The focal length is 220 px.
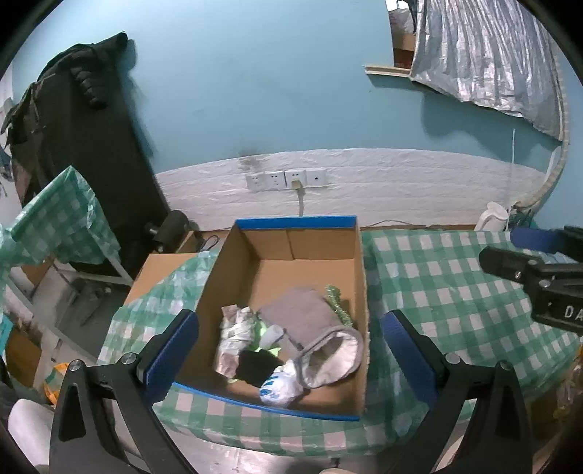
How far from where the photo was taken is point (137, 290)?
1.490 ft

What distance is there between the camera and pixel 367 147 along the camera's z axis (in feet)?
2.462

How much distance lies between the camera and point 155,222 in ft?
3.244

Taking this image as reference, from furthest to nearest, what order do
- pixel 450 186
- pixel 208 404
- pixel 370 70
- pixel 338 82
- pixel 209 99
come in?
pixel 450 186 → pixel 209 99 → pixel 338 82 → pixel 370 70 → pixel 208 404

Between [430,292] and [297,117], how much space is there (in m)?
0.694

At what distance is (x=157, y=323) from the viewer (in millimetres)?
399

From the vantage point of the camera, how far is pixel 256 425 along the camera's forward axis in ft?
0.796

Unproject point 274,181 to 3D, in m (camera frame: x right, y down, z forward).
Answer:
(-0.063, -0.268, 0.912)

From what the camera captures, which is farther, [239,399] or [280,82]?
[280,82]

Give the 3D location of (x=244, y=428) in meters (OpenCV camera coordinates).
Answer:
(-0.066, 0.264, 0.239)

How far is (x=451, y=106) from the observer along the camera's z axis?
1.788 feet

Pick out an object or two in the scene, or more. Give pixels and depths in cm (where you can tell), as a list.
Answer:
- grey cloth [306, 314]: 29.1 cm
- green glittery strip [337, 305]: 29.3 cm
- cardboard box [359, 292]
- crumpled printed wrapper [233, 335]: 31.5 cm

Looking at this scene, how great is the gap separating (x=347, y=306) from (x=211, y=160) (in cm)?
81.6

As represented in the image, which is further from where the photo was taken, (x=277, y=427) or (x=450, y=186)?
(x=450, y=186)

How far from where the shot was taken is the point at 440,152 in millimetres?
689

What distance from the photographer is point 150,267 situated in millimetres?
508

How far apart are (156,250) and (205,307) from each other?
2.736ft

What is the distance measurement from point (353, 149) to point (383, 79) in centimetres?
30.1
